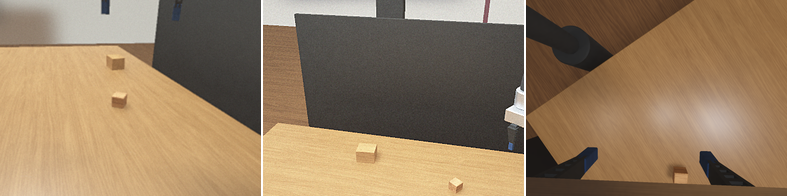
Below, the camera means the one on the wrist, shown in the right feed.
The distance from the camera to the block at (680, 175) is 30.5 cm.
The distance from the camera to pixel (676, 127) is 33.2 cm.
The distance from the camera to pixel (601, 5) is 99.3 cm.
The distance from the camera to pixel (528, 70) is 101.9 cm.
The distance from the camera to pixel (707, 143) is 33.2 cm.
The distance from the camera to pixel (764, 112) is 32.7 cm.
